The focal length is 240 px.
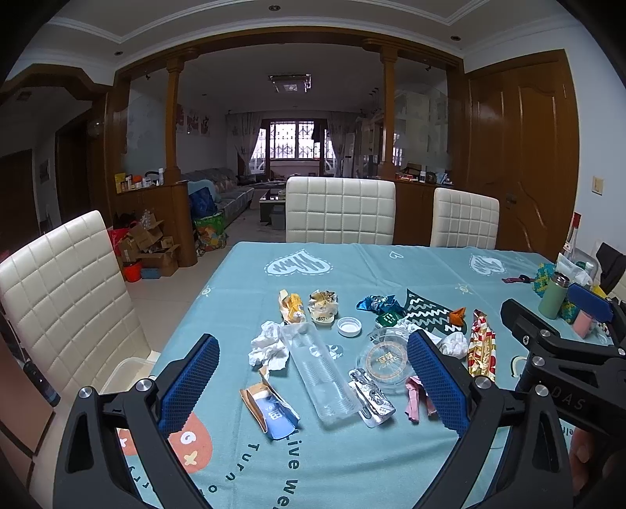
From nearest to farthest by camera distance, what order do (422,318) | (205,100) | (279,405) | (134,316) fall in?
(279,405) < (422,318) < (134,316) < (205,100)

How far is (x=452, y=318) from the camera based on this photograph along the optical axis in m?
0.396

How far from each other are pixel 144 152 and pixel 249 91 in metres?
2.628

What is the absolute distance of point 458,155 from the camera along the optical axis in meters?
1.905

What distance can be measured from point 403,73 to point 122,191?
3537mm

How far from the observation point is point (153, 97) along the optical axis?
1910mm

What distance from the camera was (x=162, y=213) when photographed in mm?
1994

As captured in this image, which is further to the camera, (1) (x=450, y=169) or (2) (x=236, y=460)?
(1) (x=450, y=169)

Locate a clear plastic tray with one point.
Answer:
[318,374]

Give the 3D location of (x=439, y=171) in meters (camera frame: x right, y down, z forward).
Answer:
(1.333, -0.999, 2.161)

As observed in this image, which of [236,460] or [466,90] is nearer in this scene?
[236,460]

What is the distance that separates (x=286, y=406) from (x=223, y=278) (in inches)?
14.63

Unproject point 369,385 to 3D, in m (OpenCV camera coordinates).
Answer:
(0.066, 0.141, 0.254)

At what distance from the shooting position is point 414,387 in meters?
0.268

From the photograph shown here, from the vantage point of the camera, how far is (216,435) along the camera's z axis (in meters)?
0.206

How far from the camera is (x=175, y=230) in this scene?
6.837ft

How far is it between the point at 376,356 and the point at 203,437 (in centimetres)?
26.4

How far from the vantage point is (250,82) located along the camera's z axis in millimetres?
3140
